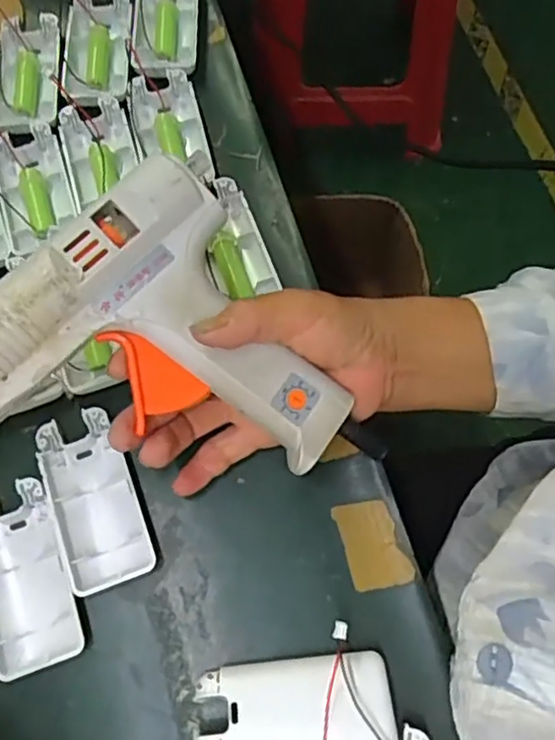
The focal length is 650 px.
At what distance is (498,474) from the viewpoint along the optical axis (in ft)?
1.457

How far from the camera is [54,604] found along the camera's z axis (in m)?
0.343

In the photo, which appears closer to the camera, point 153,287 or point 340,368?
point 153,287

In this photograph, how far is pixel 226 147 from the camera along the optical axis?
0.429 m

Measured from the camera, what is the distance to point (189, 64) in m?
0.430

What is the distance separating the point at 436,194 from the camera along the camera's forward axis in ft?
4.162

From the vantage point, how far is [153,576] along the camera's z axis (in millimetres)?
348

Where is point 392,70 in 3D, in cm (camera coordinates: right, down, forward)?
(27.8, -72.6, 157.0)

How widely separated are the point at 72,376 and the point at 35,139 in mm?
165

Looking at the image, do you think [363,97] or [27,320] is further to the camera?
[363,97]

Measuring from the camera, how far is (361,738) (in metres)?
0.309

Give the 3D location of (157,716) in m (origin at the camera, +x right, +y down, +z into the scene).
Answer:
(-0.061, 0.176, 0.331)

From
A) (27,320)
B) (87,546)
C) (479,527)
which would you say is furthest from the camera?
(479,527)

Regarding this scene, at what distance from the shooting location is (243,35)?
0.995 m

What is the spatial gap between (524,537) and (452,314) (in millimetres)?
132

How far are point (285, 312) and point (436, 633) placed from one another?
185mm

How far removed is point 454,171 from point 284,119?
34.5 centimetres

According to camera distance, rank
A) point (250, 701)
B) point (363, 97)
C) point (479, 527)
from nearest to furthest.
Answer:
point (250, 701), point (479, 527), point (363, 97)

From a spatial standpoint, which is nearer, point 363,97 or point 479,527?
point 479,527

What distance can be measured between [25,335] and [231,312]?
0.092m

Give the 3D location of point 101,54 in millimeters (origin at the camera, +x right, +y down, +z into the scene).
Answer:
(-121, -217, 438)

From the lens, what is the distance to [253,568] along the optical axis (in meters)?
0.351

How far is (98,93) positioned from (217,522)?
11.26 inches
